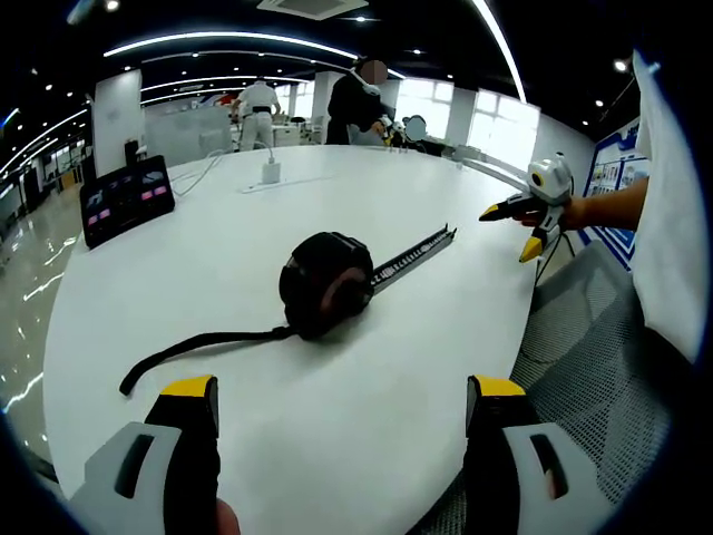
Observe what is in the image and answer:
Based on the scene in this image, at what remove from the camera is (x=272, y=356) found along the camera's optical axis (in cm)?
18.7

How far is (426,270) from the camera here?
324mm

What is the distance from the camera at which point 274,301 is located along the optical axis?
24.0cm

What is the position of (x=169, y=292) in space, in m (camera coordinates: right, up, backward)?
(-0.215, -0.026, -0.219)

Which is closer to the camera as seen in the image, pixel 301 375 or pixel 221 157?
pixel 301 375

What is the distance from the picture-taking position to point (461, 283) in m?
0.311

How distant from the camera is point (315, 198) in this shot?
0.489 meters

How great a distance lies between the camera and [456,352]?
213mm

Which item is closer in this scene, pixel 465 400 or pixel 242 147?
pixel 465 400

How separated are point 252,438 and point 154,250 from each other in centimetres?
32.1

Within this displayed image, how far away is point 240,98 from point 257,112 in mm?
333

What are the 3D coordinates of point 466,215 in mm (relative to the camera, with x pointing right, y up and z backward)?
(306, 146, -560)

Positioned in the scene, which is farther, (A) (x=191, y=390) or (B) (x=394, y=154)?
(B) (x=394, y=154)

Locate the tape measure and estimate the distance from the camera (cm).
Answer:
(325, 284), 17.3 cm

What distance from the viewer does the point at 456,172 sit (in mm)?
1195

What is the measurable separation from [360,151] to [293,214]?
98.0 centimetres

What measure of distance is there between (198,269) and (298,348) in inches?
6.92

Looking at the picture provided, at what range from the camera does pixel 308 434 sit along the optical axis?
138 millimetres
